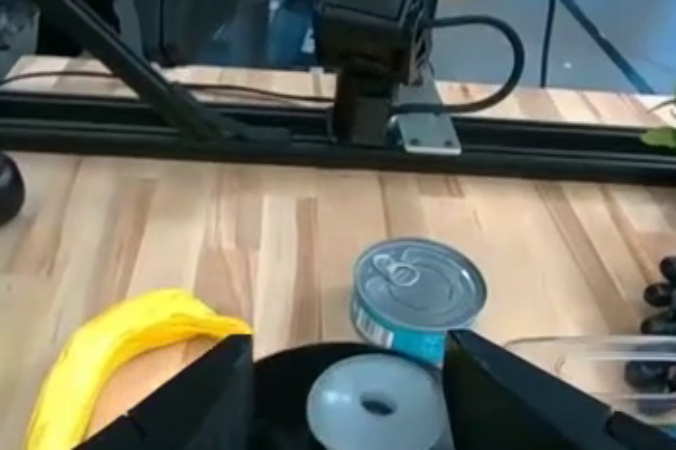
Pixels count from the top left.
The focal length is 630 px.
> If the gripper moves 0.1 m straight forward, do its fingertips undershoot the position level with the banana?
yes
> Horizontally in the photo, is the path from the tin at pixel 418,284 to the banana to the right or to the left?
left
